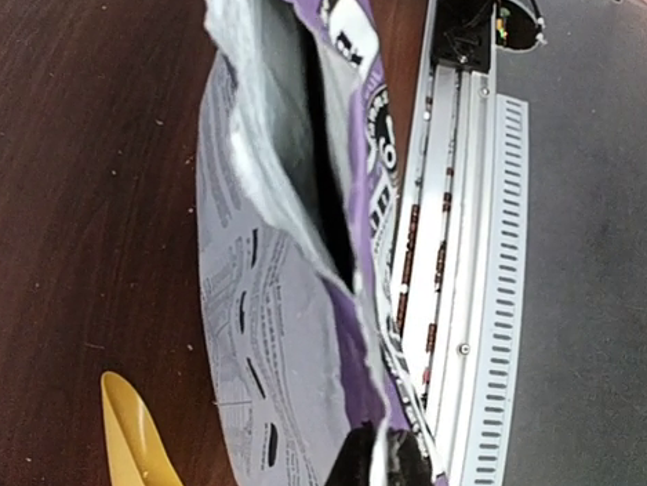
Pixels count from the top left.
[request] Tell me how far the end effector's fingertips are from the yellow scoop.
Options: 16.5 inches | 7.9 inches | 11.4 inches
[reply] 11.4 inches
